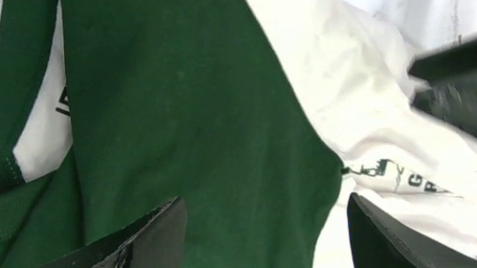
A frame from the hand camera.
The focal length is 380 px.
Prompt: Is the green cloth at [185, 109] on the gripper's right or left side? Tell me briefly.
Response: Left, judging by the image.

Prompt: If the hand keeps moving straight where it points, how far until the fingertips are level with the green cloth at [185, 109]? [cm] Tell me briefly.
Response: The green cloth at [185, 109]: 9.6 cm.

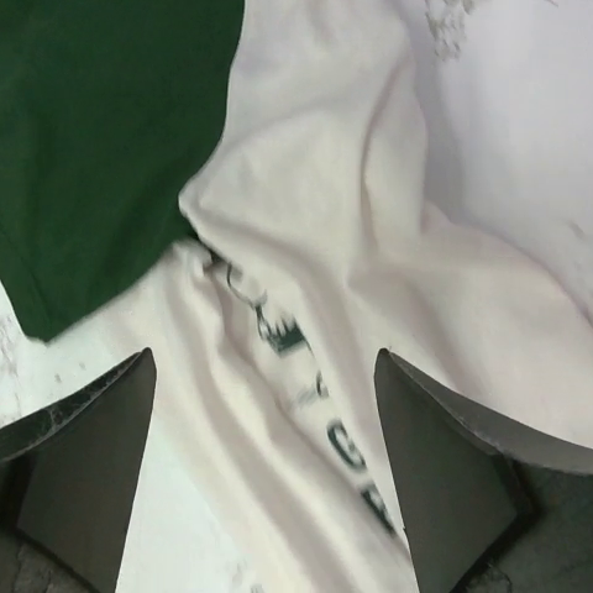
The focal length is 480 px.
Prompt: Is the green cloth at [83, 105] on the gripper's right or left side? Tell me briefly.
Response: Left, judging by the image.

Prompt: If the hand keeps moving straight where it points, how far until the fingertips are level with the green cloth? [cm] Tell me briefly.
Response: The green cloth: 20.5 cm.

